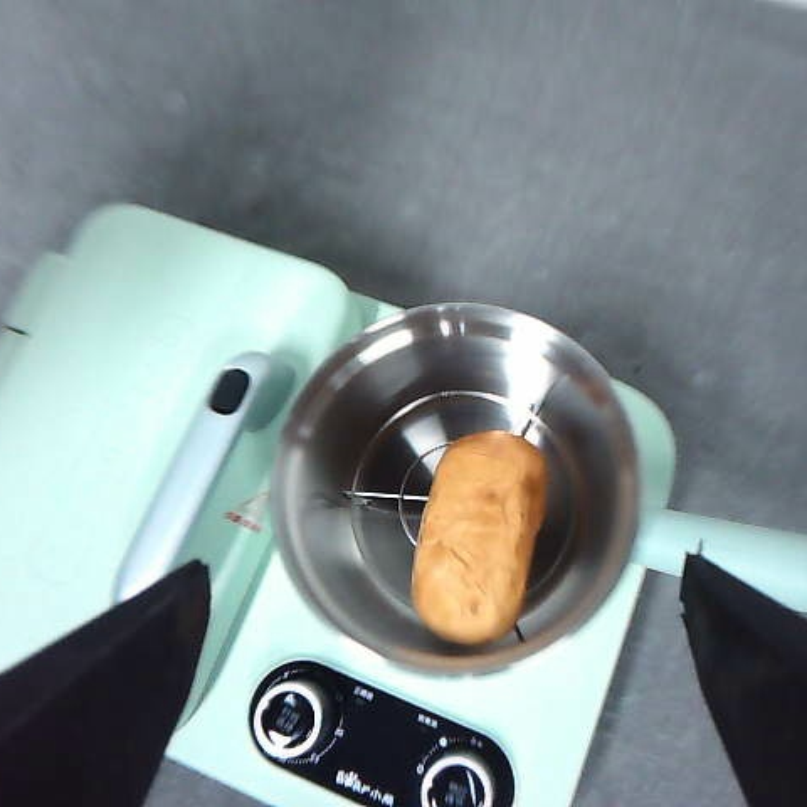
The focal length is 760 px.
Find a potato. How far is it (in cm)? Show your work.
Position in the image: (483, 516)
Opposite edges: (452, 641), (504, 432)
Apparent size = √((504 − 452)² + (641 − 432)²) = 215 px
Physical size ≈ 8.7 cm
Distance from the camera = focal length × physical size ÷ apparent size = 760 × 8.7 ÷ 215 = 30.8 cm
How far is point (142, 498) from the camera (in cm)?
37.1
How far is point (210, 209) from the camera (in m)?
0.519
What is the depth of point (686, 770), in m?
0.398
